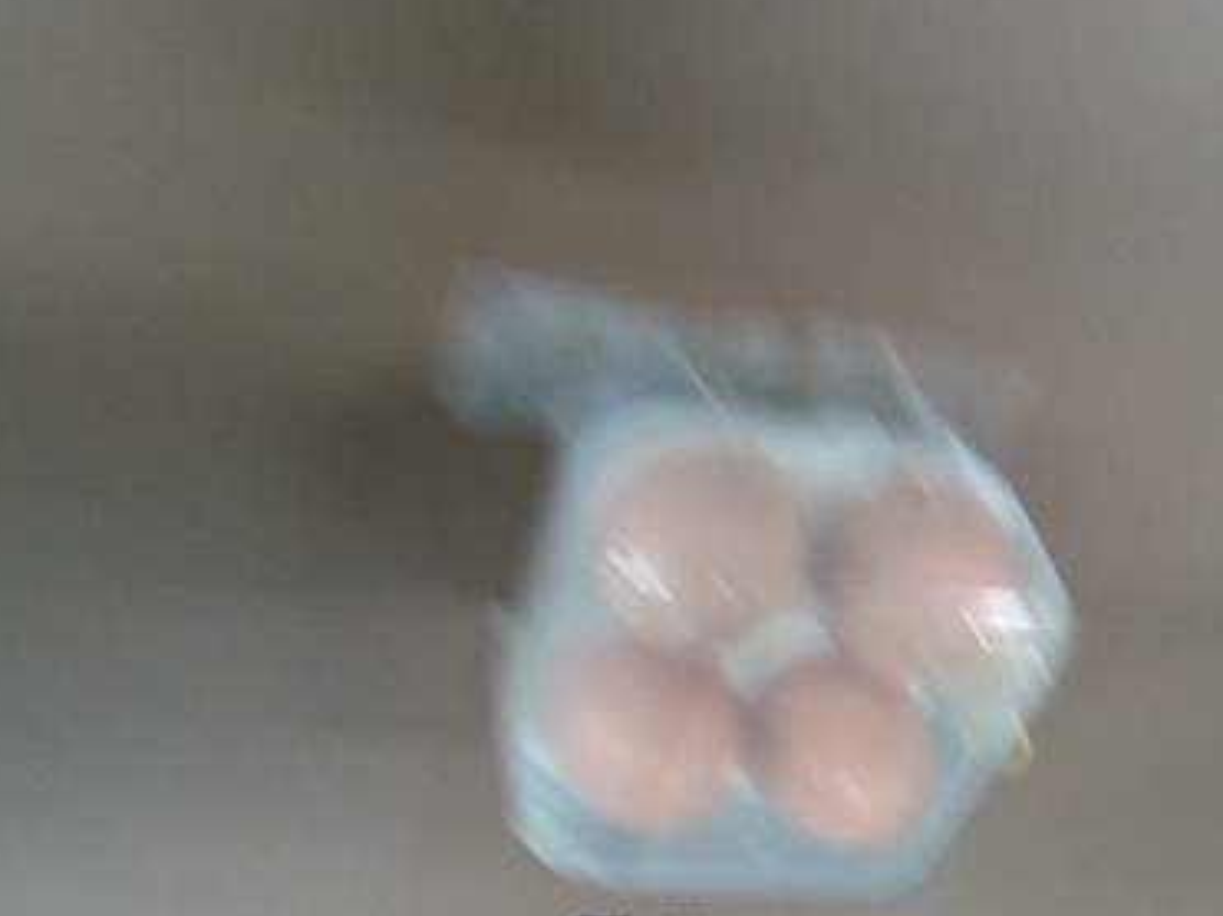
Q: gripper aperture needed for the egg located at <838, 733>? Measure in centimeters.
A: My estimate is 4.0 cm.
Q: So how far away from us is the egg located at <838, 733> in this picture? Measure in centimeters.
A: About 28.7 cm from the camera.
